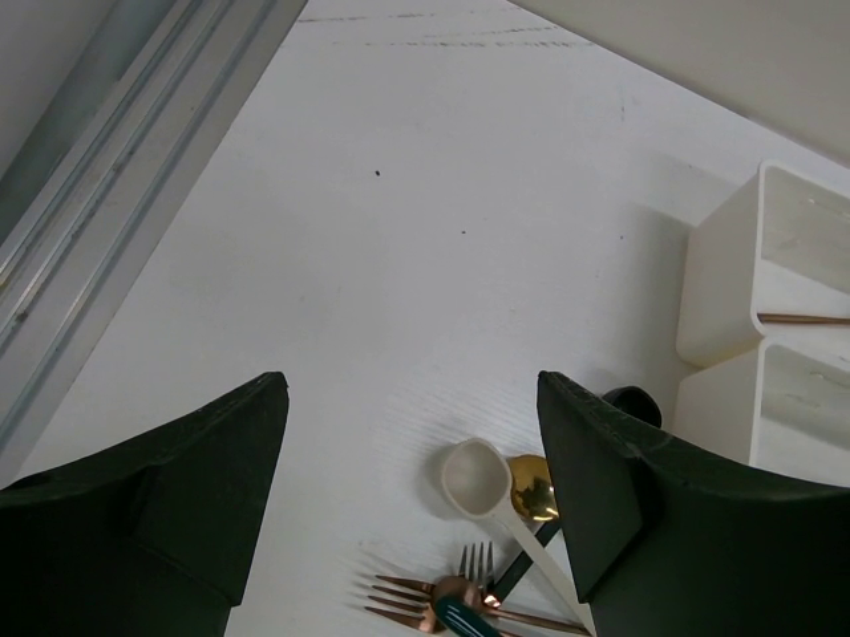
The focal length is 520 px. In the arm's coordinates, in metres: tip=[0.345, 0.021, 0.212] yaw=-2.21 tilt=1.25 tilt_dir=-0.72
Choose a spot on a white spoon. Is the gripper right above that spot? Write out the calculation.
White spoon: at (476, 478)
Going straight down, the gripper lands at: (347, 456)
Error right in the picture ≈ 0.082 m
Error up in the picture ≈ -0.014 m
Picture right, in the arm's axes = (cos(yaw), sin(yaw)) = (cos(-2.21), sin(-2.21)) = (-0.597, -0.803)
Picture up, in the arm's axes = (-sin(yaw), cos(yaw)) = (0.803, -0.597)
Move = error right × picture right + error up × picture up = 0.082 × (-0.597, -0.803) + (-0.014) × (0.803, -0.597) = (-0.060, -0.057) m
Target = tip + move = (0.345, 0.021) + (-0.060, -0.057) = (0.285, -0.036) m
Distance to move = √((-0.060)² + (-0.057)²) = 0.083 m
Lined up (within 0.02 m)? 0.083 ≥ 0.02, so no
